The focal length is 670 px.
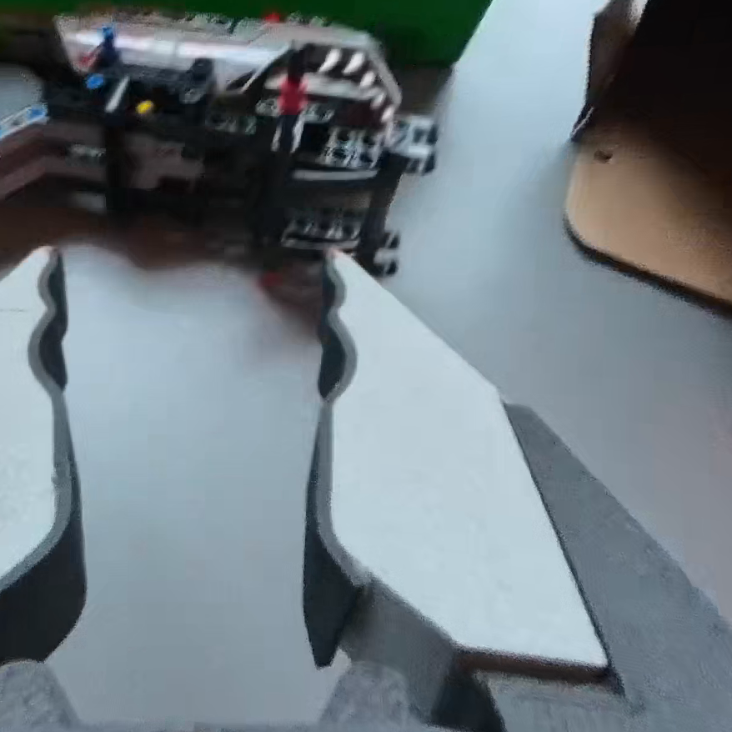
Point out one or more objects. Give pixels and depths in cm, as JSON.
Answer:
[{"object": "partly built lego vehicle", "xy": [173, 134], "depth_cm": 20.7}]

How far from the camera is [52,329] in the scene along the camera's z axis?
100 mm

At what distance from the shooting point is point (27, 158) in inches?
8.26

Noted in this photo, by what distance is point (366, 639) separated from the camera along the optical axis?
0.075 metres

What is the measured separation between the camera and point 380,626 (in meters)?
0.072

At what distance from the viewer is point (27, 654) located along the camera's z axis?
0.066 metres

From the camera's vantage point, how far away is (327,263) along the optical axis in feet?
0.426

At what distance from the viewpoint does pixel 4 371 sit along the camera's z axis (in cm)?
8.7
